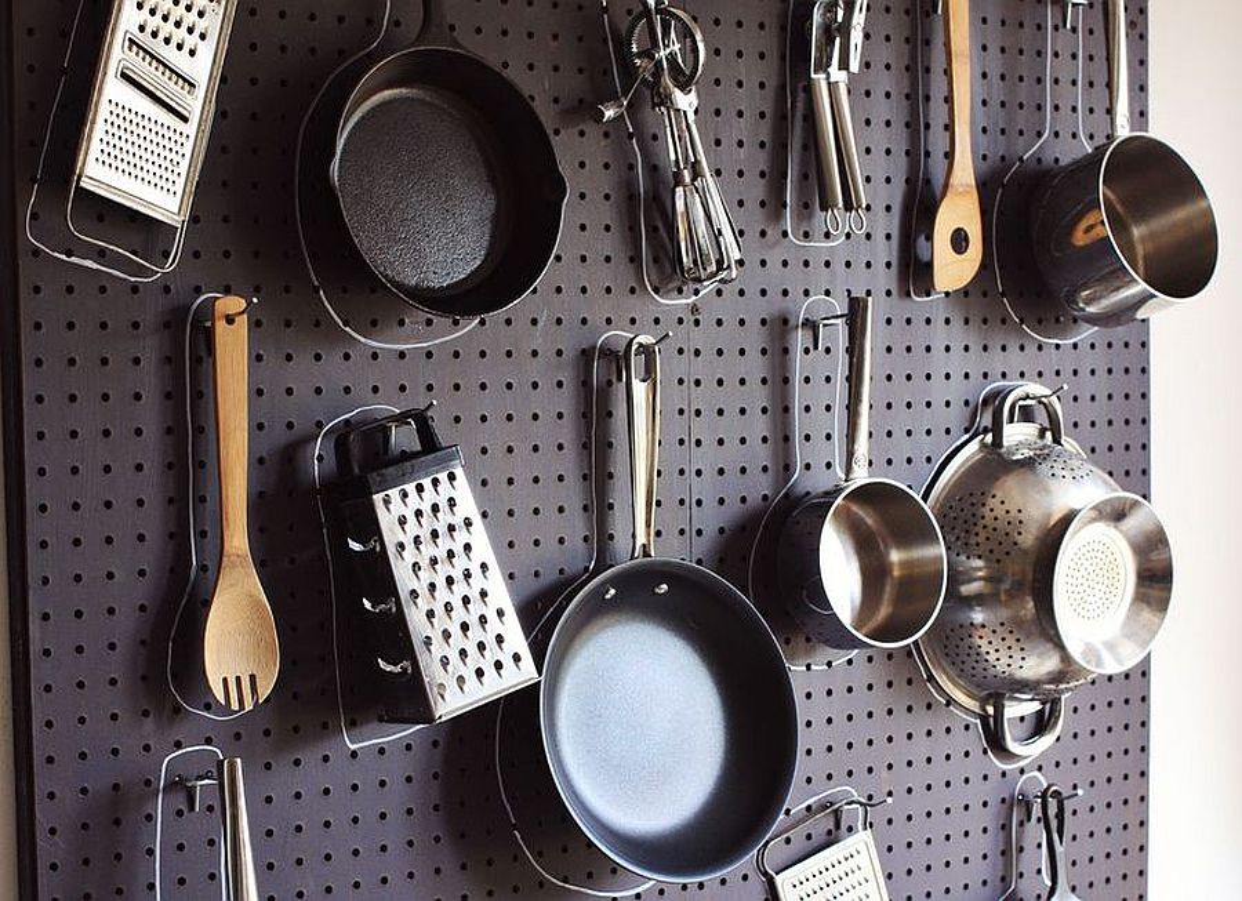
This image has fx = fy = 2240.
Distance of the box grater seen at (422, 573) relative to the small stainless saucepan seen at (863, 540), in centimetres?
About 40.8 centimetres, straight-line.

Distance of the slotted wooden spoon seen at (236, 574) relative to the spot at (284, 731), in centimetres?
About 12.1 centimetres, straight-line.

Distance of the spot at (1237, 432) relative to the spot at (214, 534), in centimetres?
About 97.0 centimetres, straight-line.

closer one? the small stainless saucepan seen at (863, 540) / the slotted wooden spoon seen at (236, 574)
the slotted wooden spoon

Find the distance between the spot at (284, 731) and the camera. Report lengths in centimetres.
It's 155.5 centimetres away.

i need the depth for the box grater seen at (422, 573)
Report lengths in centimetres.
Close to 153.2 centimetres.

